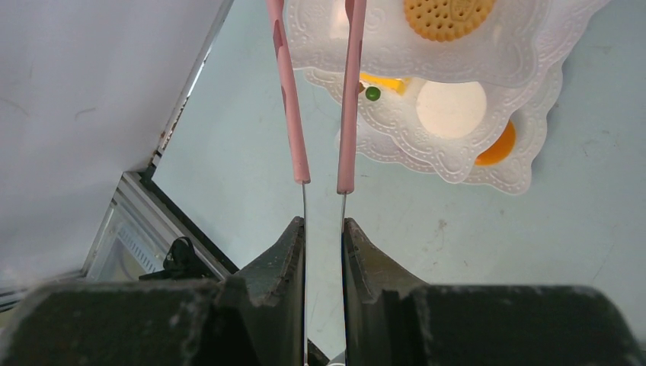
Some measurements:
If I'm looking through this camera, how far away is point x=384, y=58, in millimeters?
It's 195 millimeters away.
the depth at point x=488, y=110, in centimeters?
Looks like 27.0 centimeters.
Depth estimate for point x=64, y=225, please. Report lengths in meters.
Somewhere near 0.670 meters.
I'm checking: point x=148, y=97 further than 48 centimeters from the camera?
yes
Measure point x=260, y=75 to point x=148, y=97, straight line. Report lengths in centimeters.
Straight line: 25.9 centimeters.
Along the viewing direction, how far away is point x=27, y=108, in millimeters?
Close to 509 millimeters.
